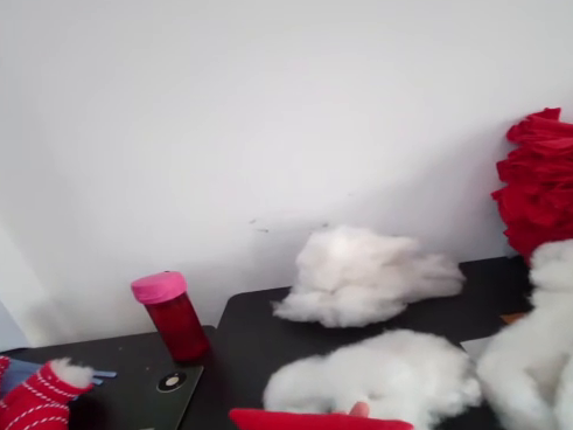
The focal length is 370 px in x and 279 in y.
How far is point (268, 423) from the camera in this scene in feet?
0.974

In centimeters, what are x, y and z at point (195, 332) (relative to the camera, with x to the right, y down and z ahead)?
(-14.3, 25.2, 60.3)

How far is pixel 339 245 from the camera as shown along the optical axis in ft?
1.888

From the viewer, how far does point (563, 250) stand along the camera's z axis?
0.457m

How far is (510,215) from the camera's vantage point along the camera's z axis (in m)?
0.638

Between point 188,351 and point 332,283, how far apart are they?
0.270 metres

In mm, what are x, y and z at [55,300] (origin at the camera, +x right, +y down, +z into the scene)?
(-468, 235, 796)

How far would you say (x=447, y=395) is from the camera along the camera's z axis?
37.2cm

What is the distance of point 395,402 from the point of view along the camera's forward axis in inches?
14.52

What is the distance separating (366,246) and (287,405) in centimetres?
30.2

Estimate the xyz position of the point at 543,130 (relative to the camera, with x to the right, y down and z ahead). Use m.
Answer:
(0.432, -0.188, 0.585)

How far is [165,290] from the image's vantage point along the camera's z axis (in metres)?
0.548

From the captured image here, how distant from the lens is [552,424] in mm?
331

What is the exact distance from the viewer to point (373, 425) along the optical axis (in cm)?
26.5

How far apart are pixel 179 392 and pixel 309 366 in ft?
0.645
